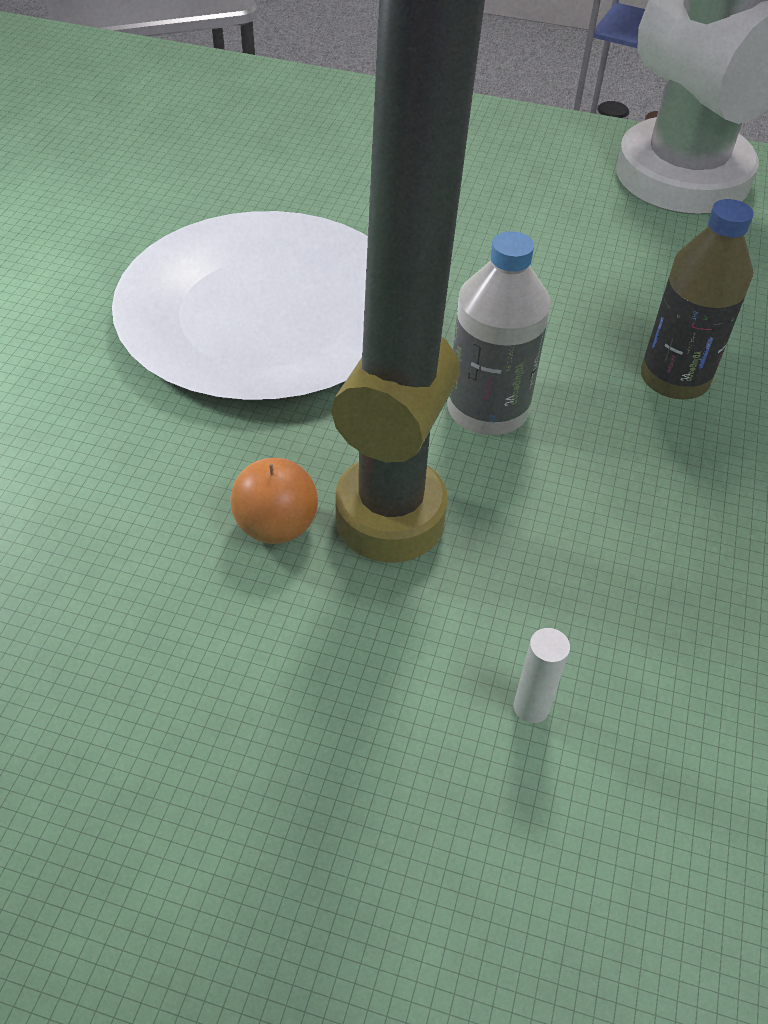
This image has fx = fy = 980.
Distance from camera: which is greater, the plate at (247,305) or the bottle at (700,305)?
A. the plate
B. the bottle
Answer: A
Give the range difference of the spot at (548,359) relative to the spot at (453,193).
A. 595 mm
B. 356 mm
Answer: B
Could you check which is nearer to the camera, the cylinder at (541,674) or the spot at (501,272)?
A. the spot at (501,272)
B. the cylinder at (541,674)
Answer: B
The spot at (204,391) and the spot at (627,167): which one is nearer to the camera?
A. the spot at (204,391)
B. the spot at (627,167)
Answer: A
